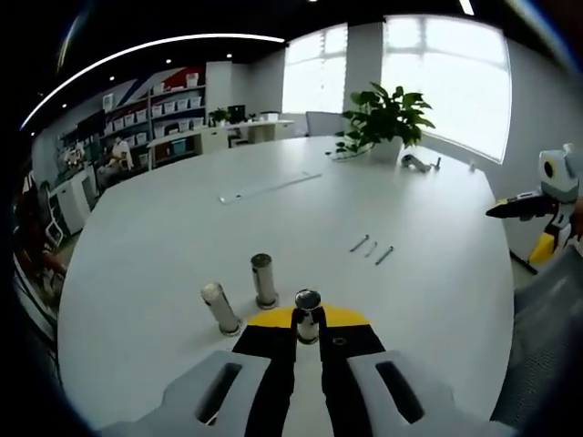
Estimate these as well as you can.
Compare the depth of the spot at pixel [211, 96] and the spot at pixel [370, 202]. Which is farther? the spot at pixel [211, 96]
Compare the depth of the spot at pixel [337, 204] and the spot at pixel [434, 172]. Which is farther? the spot at pixel [434, 172]
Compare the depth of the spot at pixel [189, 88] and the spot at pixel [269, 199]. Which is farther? the spot at pixel [189, 88]
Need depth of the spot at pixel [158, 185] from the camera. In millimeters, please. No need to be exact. 491 mm
